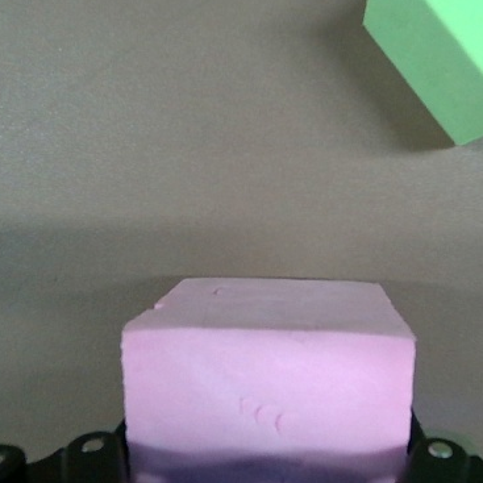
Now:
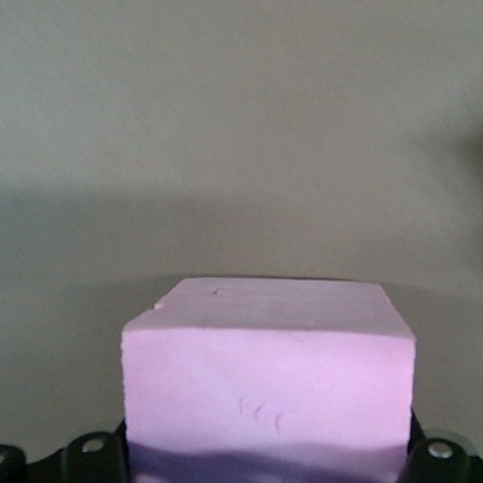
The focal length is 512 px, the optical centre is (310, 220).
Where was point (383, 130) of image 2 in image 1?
[238, 21]
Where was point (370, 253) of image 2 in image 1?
[234, 138]
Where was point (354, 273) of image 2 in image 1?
[220, 158]
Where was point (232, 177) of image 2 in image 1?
[98, 73]
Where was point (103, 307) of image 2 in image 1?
out of view
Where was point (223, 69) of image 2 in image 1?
out of view
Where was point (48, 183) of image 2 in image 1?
out of view
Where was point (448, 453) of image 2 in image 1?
on the gripper
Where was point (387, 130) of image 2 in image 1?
[242, 21]
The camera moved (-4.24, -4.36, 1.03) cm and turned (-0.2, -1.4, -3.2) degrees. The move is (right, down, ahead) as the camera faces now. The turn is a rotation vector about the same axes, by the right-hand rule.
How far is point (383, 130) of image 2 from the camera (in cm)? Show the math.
In image 1: (238, 21)
Lens distortion: small
Corrected for the turn = (238, 21) rotated by (0.2, 1.4, 3.2) degrees = (262, 16)
Shift in x = 262 - 383 = -121 px
Pixels from centre = 262 - 310 = -48 px
Depth = (focal length * move right - pixels from centre * move ahead) / shift = (512 * (-4.24) - (-48) * 1.03) / (-121) = (-2170.88 - (-49.44)) / (-121) = -2121.44 / (-121) = 17.5 cm
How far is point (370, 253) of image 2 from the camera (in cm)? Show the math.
In image 1: (234, 138)
Lens distortion: small
Corrected for the turn = (234, 138) rotated by (0.2, 1.4, 3.2) degrees = (251, 133)
Shift in y = 133 - 253 = -120 px
Pixels from centre = 133 - 220 = -87 px
Depth = (focal length * move down - pixels from centre * move ahead) / shift = (512 * (-4.36) - (-87) * 1.03) / (-120) = (-2232.32 - (-89.61)) / (-120) = -2142.71 / (-120) = 17.9 cm
